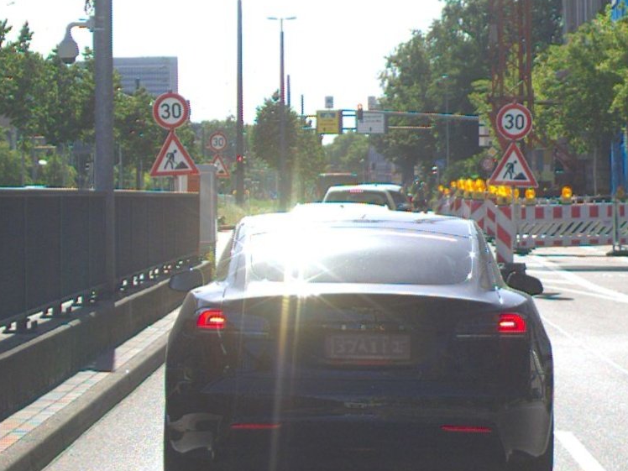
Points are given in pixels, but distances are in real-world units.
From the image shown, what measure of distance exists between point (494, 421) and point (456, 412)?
0.21 m

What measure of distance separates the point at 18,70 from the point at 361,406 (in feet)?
187

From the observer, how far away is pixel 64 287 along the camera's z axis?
21.1 meters

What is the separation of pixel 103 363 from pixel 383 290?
27.8 ft

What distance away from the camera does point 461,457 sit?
13538mm

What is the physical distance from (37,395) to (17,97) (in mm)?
52673

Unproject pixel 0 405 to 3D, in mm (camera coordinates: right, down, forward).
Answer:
(-1738, 936, 15983)

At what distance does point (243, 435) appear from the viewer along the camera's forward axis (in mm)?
13118

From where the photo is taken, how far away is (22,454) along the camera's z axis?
14.9 m

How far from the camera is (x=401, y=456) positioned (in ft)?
44.4

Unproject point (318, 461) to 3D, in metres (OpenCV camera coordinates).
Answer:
(0.02, 1.06, 13.60)

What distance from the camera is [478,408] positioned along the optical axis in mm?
13524

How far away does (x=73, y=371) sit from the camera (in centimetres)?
1987

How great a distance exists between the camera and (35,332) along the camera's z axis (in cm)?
2002

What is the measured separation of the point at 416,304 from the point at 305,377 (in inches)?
24.5

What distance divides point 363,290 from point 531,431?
1.05 meters

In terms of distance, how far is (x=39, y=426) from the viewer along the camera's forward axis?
16.6 metres

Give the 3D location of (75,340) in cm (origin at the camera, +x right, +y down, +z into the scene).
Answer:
(-165, 72, 1993)
